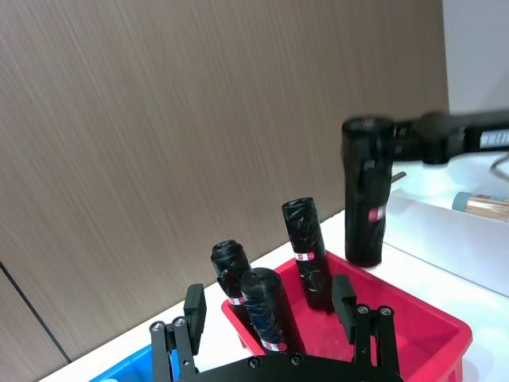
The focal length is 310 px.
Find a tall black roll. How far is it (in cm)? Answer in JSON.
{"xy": [267, 304], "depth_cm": 29.1}
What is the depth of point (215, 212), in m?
0.588
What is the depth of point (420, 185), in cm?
63.8
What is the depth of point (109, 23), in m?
0.457
